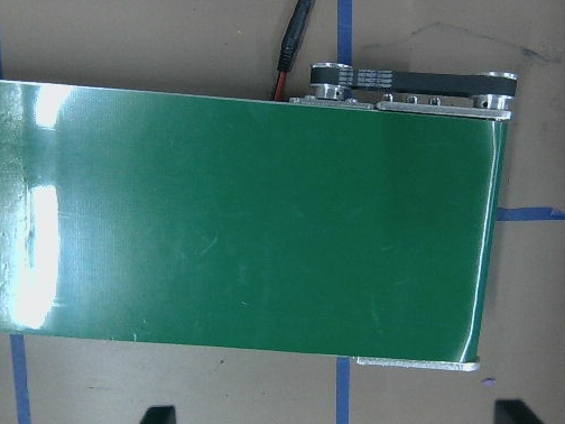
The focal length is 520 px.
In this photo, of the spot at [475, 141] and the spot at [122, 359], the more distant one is the spot at [122, 359].
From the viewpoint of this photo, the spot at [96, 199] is 31 centimetres away.
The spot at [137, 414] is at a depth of 40 centimetres.
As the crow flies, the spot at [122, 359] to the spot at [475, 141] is 30 centimetres.
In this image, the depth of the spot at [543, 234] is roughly 38 centimetres.
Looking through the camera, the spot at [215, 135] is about 30 centimetres away.
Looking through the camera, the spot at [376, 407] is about 40 centimetres away.
